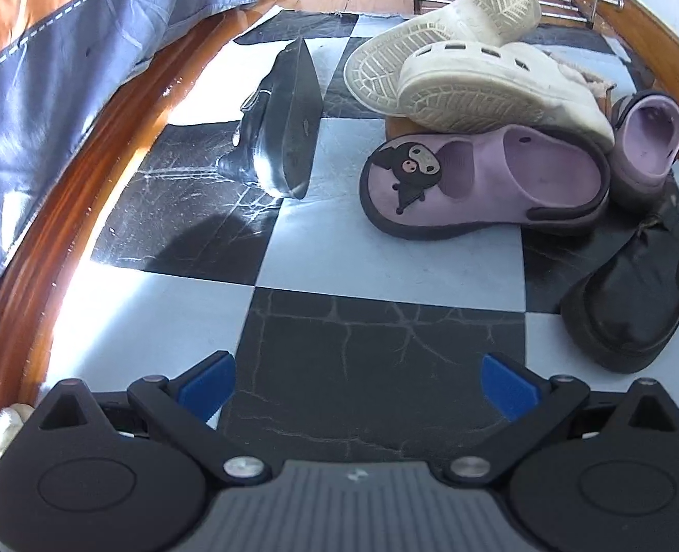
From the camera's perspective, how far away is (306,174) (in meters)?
0.444

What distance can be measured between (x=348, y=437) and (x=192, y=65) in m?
0.752

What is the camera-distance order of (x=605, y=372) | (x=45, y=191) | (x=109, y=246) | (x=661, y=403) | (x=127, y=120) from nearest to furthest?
(x=661, y=403)
(x=605, y=372)
(x=45, y=191)
(x=109, y=246)
(x=127, y=120)

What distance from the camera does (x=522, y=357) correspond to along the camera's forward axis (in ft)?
1.051

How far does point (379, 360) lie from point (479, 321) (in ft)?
0.329

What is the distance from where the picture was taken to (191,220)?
453 millimetres

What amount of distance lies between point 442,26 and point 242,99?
1.132ft

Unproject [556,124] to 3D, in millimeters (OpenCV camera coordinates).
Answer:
(220, -155, 328)

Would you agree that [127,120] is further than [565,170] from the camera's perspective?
Yes

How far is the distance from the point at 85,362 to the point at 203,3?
0.746 metres

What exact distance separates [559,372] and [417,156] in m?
0.246

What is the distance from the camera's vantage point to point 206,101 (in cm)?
58.7

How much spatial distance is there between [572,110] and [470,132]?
0.385 feet

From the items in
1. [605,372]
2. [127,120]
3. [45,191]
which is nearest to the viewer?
[605,372]

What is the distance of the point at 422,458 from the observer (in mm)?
292

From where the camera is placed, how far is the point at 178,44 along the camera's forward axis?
2.152 feet

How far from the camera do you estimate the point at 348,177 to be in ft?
1.485

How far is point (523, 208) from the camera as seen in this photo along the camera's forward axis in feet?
1.066

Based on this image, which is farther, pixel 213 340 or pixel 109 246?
pixel 109 246

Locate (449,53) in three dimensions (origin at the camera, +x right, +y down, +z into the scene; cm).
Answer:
(9.8, -20.2, 29.9)

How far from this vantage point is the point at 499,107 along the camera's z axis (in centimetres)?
31.7

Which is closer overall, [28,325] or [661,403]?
[661,403]

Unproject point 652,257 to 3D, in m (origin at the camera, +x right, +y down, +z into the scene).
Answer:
(0.286, -0.016, 0.267)
